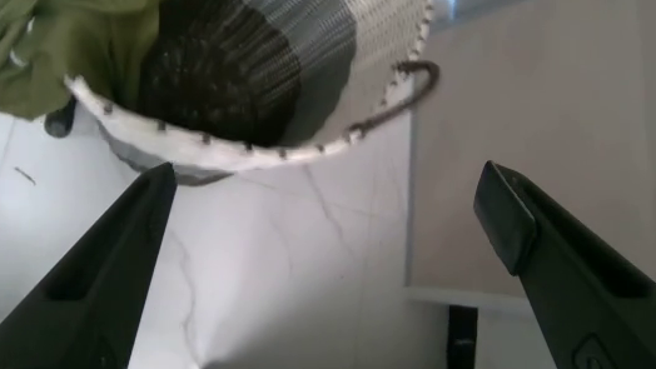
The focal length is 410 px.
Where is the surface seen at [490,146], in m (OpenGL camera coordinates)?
(0.403, 0.094, -1.043)

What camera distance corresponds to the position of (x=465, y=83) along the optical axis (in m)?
1.143

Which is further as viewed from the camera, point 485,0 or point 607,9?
point 485,0

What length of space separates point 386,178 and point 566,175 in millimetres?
427

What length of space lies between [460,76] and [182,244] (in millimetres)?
866

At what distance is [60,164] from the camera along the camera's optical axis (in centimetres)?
65.1

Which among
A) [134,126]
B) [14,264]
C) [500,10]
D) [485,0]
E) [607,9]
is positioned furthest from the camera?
[485,0]

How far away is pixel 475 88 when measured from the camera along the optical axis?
111.5cm

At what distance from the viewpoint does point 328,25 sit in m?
0.734

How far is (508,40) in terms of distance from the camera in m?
1.077

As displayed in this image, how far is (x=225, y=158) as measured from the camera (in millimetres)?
406

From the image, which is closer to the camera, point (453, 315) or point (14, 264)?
point (14, 264)

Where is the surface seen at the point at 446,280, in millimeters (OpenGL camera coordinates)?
(296, -242, -1041)

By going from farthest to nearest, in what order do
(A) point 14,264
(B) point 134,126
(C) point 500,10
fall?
(C) point 500,10, (A) point 14,264, (B) point 134,126

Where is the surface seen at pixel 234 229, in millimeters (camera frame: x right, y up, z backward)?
(-197, -95, -842)

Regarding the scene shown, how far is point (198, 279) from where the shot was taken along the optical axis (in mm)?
781

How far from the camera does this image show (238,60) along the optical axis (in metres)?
0.835

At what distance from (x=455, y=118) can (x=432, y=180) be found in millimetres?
182

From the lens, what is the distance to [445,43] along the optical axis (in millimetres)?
1232

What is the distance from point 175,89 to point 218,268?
1.200 feet

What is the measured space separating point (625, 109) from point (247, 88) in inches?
30.25

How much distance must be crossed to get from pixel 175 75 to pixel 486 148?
75.6 cm

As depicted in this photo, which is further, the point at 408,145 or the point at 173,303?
the point at 408,145
